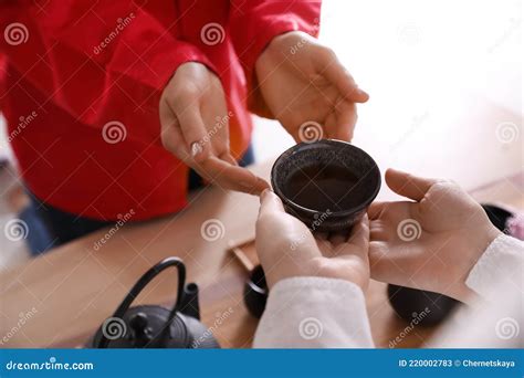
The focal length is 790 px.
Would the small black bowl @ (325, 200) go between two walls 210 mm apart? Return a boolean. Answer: true
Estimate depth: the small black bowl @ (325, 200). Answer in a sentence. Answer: Its depth is about 679 mm.
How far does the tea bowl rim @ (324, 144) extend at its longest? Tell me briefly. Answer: Best guess, 95 mm.
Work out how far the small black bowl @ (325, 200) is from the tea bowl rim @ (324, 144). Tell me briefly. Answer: About 50 mm apart.
